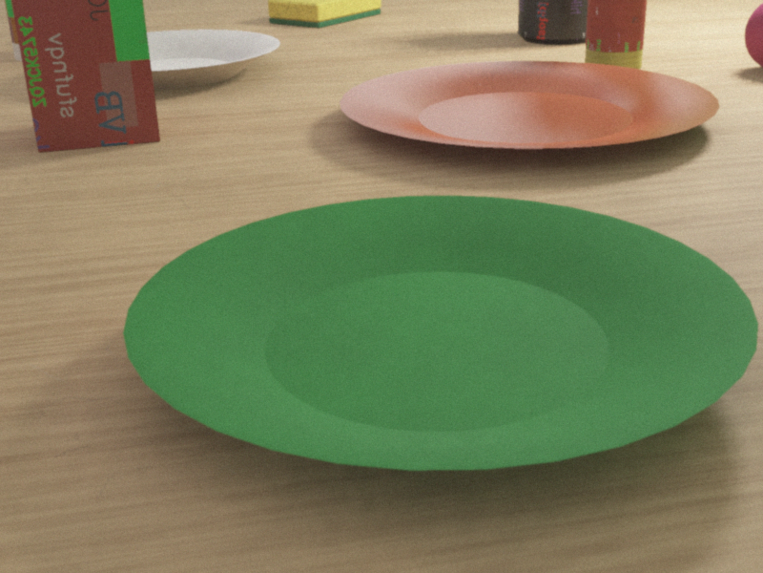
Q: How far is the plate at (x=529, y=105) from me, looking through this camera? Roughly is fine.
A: 64 cm or so.
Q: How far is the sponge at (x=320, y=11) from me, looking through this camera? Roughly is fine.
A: 98 cm or so.
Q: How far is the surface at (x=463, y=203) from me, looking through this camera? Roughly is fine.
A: 42 cm or so.
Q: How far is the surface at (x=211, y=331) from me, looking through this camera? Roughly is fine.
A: 33 cm or so.
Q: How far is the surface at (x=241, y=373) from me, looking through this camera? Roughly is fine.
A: 31 cm or so.
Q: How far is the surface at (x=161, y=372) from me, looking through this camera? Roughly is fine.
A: 29 cm or so.
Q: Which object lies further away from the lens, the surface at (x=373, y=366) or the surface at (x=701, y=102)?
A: The surface at (x=701, y=102), it's more distant.
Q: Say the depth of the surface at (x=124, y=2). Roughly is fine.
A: That's 56 cm.
